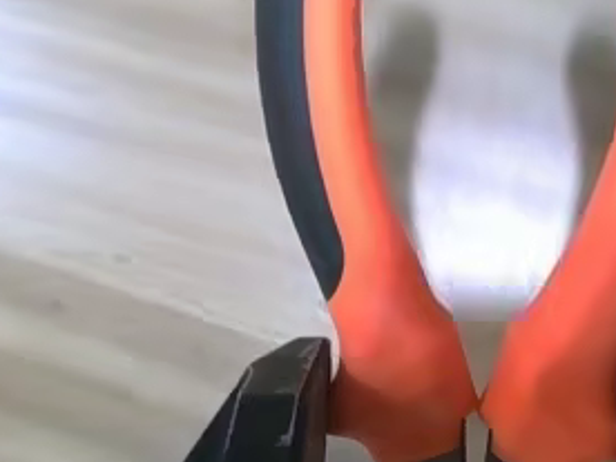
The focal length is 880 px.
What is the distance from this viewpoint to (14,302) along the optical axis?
0.674ft

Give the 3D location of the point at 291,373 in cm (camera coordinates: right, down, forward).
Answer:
(-0.2, 1.8, 11.2)

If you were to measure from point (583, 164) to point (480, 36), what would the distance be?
0.036 meters

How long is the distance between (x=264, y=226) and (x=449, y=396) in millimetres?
88

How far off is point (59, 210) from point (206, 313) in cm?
4.2

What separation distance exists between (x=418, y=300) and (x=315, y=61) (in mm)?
32

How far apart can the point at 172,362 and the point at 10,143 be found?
0.211 ft

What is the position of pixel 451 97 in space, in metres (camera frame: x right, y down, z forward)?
(0.031, -0.028, 0.192)

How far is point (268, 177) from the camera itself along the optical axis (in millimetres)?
197

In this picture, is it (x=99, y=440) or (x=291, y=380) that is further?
(x=99, y=440)

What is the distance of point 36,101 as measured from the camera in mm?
213

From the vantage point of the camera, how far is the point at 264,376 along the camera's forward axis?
0.369 feet

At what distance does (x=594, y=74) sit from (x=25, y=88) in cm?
12.8

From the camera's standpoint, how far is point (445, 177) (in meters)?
0.189

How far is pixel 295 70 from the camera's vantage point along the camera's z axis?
4.29 inches

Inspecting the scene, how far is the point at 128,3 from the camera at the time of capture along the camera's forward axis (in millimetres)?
212

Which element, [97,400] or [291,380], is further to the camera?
[97,400]

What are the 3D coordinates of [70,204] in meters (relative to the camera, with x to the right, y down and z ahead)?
(-0.053, -0.005, 0.207)

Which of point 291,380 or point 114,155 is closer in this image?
point 291,380

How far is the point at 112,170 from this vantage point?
0.676ft

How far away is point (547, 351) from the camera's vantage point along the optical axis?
0.111 m
